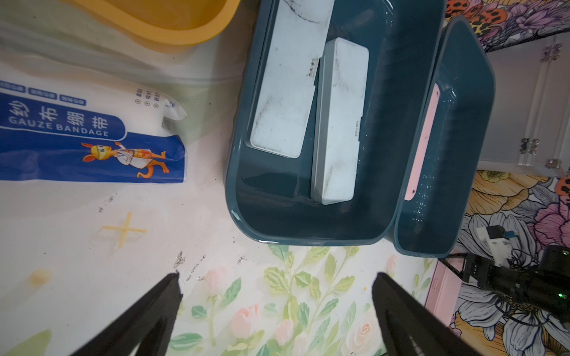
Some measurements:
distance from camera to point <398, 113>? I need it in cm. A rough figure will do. 29
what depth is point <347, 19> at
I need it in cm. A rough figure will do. 27
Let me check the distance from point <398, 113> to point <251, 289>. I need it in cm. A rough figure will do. 31
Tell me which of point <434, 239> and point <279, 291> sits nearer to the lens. point <279, 291>
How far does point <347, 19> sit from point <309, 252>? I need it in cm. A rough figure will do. 31
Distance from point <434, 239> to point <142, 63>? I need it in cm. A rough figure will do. 55
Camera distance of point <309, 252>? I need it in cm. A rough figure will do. 30
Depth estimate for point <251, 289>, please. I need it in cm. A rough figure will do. 26
